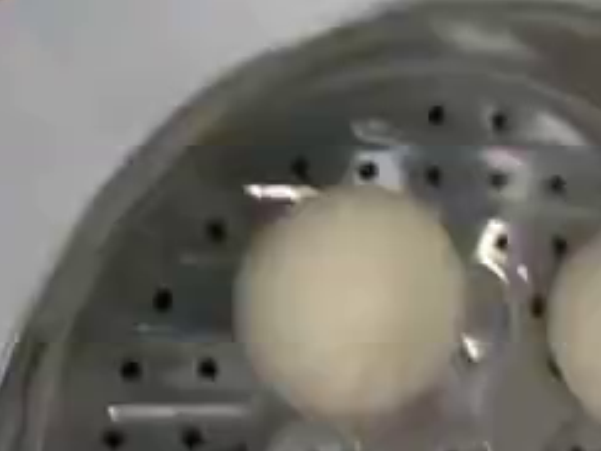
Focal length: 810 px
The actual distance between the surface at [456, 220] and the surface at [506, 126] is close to 40 millimetres.
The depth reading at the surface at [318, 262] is 240 millimetres.
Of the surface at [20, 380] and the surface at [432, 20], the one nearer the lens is the surface at [20, 380].
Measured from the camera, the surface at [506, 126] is 293 millimetres away.
